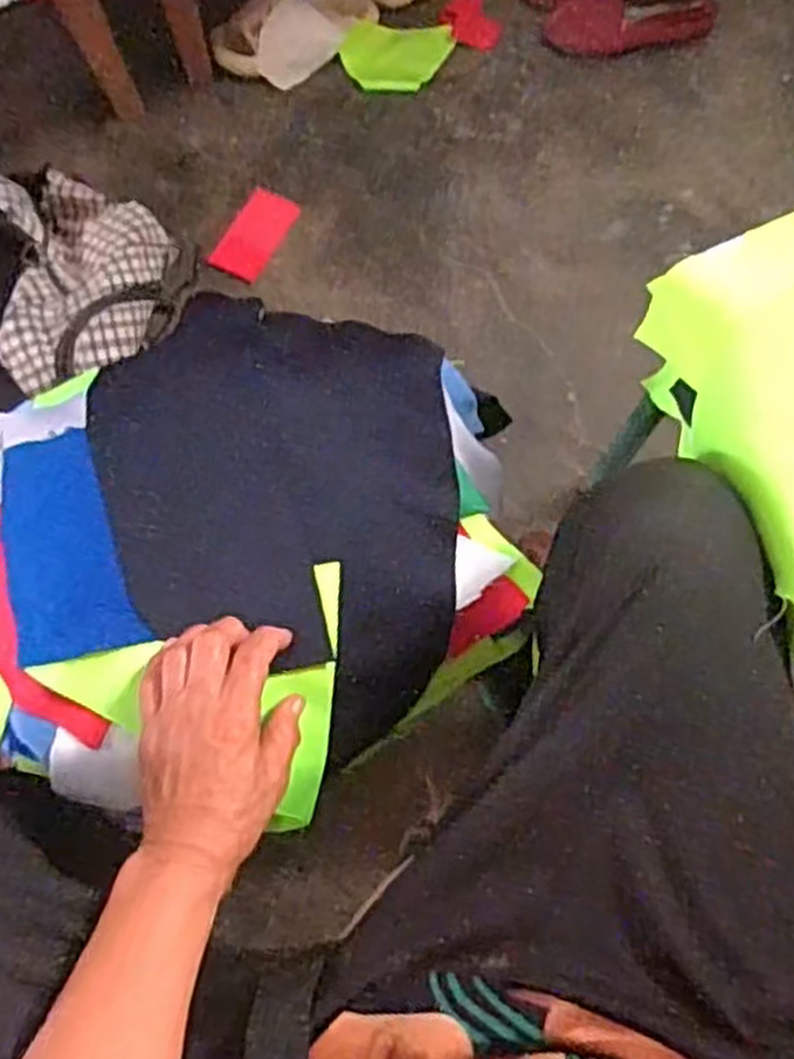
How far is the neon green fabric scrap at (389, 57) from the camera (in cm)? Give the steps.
Opposite edges: (339, 49), (451, 54)
True size ≈ 14.8 cm
Size in the image = √((451 - 339)² + (54 - 49)²) = 112 px
Focal length ≈ 890 px
Depth = focal length · true size / size in the image = 890 · 14.8 / 112 = 117.6 cm
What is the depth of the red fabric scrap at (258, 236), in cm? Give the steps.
Opposite edges: (281, 196), (228, 276)
True size ≈ 11.7 cm
Size in the image = √((281 - 228)² + (276 - 196)²) = 96 px
Depth = focal length · true size / size in the image = 890 · 11.7 / 96 = 108.5 cm
